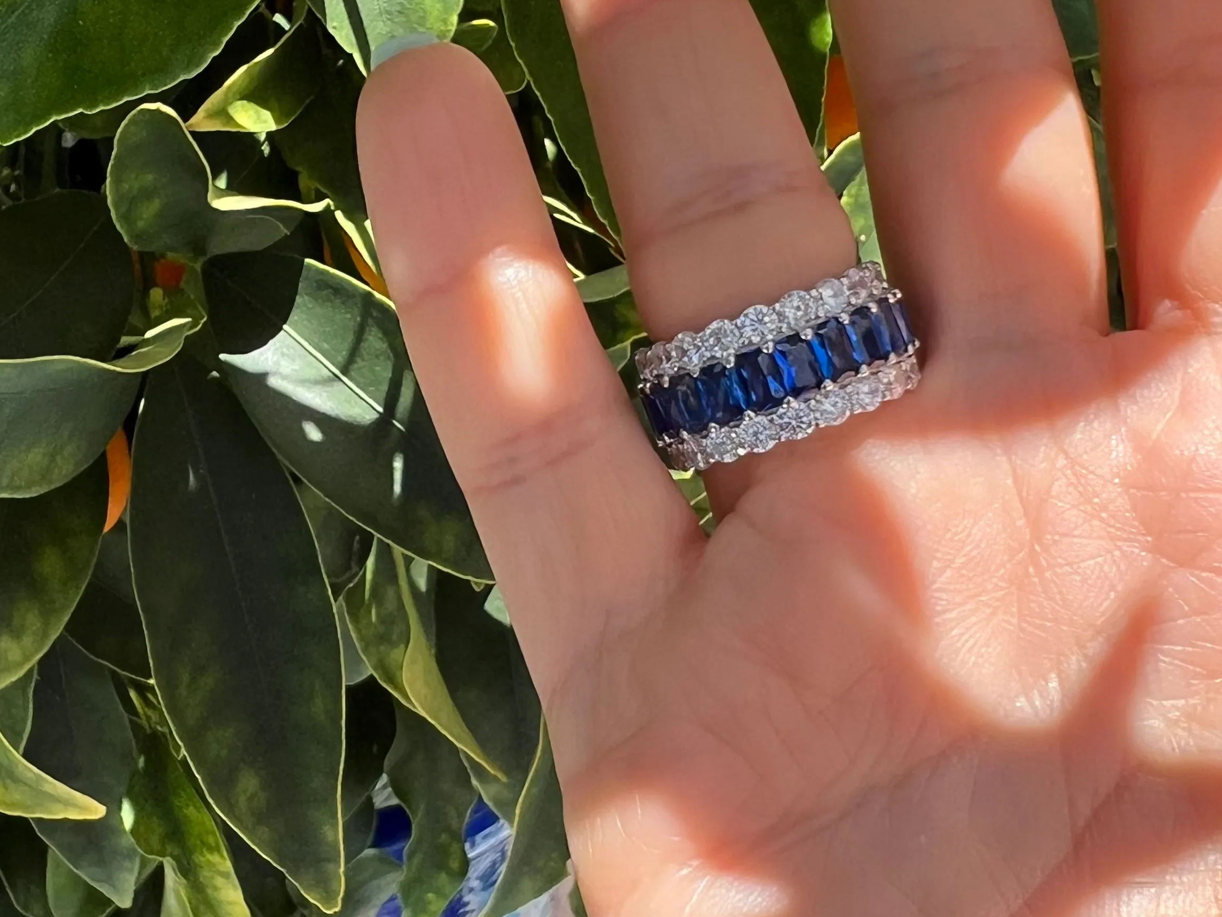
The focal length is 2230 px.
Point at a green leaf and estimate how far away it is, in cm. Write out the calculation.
Pixel: (241, 626)
Endpoints: (173, 367), (313, 900)
Apparent size = √((313 - 173)² + (900 - 367)²) = 551 px
Physical size ≈ 6.2 cm
Distance from the camera = focal length × physical size / apparent size = 2230 × 6.2 / 551 = 25.1 cm
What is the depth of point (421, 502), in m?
0.256
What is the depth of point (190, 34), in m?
0.200
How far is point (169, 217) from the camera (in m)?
0.235
